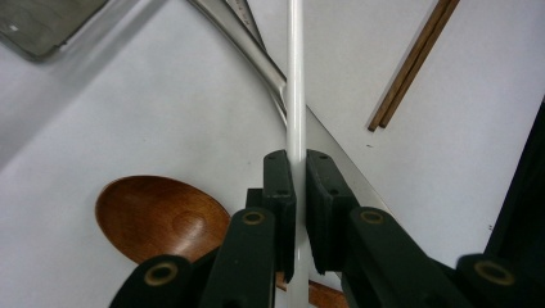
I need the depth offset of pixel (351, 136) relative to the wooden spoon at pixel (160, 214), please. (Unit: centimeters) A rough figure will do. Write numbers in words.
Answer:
Three centimetres
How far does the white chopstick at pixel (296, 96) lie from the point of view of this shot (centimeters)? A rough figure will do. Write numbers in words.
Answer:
Nine centimetres
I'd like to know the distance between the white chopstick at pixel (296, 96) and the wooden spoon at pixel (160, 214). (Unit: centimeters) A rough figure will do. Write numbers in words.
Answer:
Nine centimetres
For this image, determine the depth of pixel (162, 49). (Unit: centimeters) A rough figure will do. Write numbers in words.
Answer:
Sixteen centimetres
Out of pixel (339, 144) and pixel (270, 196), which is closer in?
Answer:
Pixel (270, 196)
